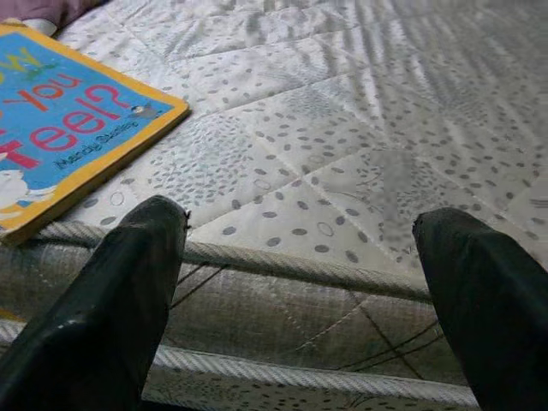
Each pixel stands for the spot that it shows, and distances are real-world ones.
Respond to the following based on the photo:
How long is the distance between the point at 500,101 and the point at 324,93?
21.0 centimetres

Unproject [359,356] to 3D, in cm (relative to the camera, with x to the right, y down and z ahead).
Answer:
(5.1, 9.3, 20.9)

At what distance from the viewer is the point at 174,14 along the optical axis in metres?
0.444

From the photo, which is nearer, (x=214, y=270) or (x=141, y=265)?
(x=141, y=265)

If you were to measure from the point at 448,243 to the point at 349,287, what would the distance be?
12.3 cm

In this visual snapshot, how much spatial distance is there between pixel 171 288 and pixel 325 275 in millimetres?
127

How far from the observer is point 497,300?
6.5cm

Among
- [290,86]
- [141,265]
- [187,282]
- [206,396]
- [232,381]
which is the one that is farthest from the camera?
[290,86]

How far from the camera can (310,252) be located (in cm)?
21.1

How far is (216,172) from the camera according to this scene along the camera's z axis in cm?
24.8

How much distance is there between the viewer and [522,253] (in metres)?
0.067

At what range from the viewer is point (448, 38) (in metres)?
0.517

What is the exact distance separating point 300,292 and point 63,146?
0.599 ft

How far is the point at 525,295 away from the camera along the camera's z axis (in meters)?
0.059

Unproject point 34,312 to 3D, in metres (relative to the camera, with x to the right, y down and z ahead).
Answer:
(-0.146, 0.066, 0.209)

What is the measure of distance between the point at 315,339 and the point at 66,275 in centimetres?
14.8

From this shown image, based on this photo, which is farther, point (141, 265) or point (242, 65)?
point (242, 65)

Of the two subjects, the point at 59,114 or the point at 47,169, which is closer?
the point at 47,169

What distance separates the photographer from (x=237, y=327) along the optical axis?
7.99 inches

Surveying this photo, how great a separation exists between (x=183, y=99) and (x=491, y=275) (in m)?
0.293

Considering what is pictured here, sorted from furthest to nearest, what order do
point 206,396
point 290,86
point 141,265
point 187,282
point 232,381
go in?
point 290,86, point 206,396, point 232,381, point 187,282, point 141,265

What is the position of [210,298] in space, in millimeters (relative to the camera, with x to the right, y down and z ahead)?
(-37, 54, 198)

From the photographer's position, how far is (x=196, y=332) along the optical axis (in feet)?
0.676
